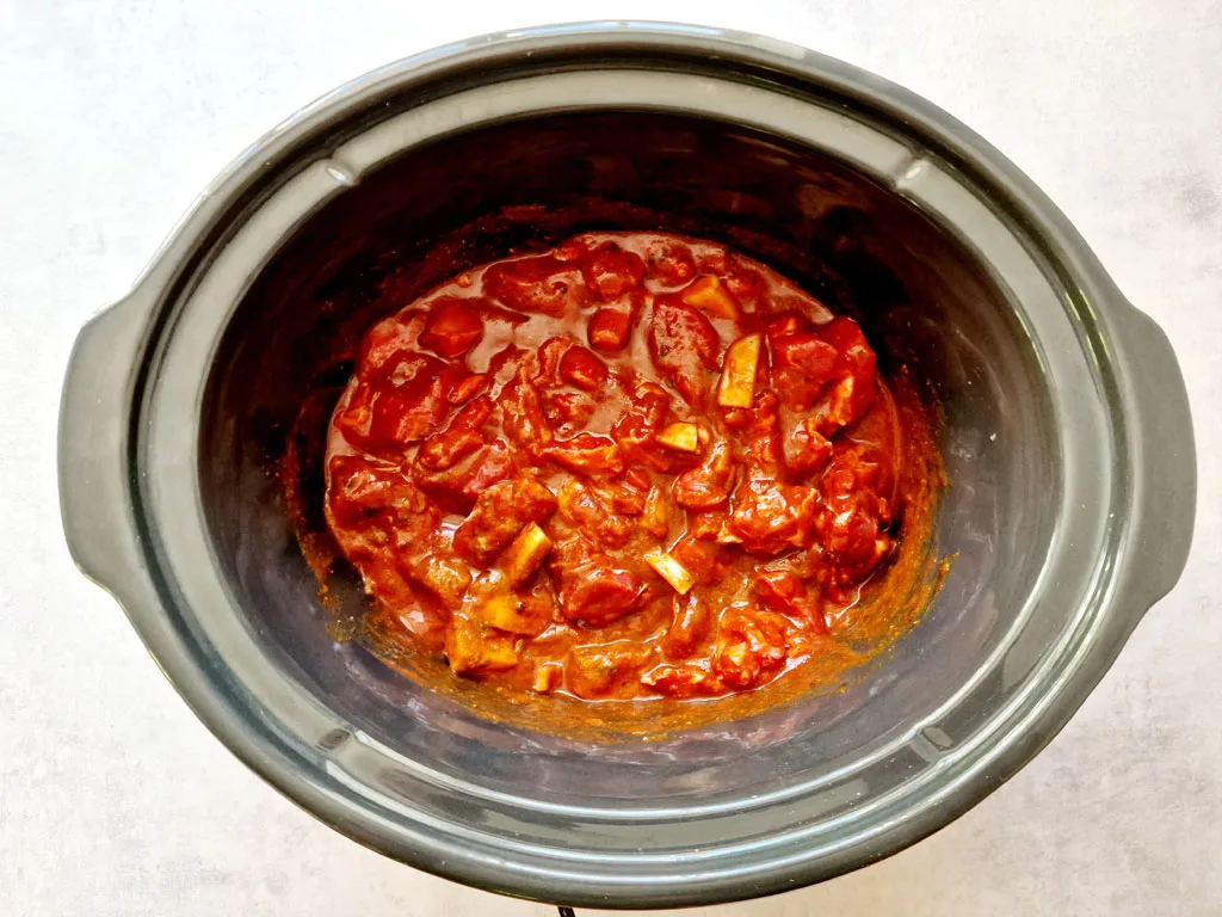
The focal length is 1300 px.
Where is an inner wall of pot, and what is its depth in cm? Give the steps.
Position in the image: (677, 198)
Edge pixels: (207, 394), (1056, 449)
Span in pixels = sqrt((1056 - 207)^2 + (449 - 394)^2) = 851 px
Real span: about 25.8 cm
Distance = focal length * real span / span in pixels = 1300 * 25.8 / 851 = 39.4 cm
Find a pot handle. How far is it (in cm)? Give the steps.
Position in the image: (102, 444)
Edge pixels: (99, 583), (106, 309)
Span in pixels = sqrt((106 - 99)^2 + (583 - 309)^2) = 274 px
Real span: about 7.2 cm
Distance = focal length * real span / span in pixels = 1300 * 7.2 / 274 = 34.2 cm
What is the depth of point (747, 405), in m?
0.426
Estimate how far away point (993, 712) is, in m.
0.354
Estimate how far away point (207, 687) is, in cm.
34.5
